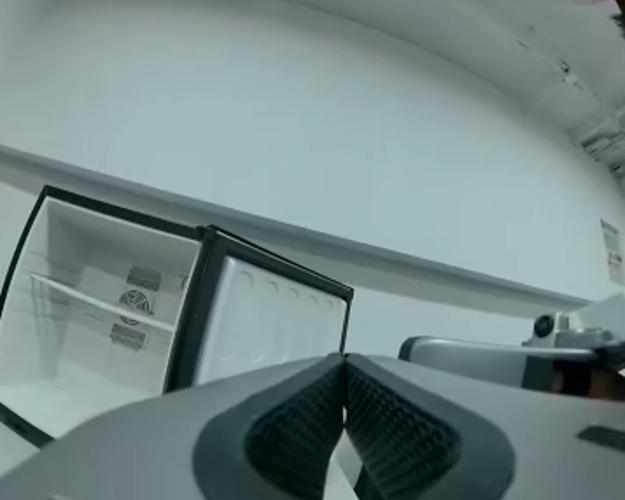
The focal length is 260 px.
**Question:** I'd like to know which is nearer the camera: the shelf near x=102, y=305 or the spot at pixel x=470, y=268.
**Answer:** the shelf near x=102, y=305

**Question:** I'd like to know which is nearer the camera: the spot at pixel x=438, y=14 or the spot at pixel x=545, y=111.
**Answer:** the spot at pixel x=438, y=14

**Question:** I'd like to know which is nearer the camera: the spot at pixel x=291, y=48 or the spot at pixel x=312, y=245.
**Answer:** the spot at pixel x=312, y=245

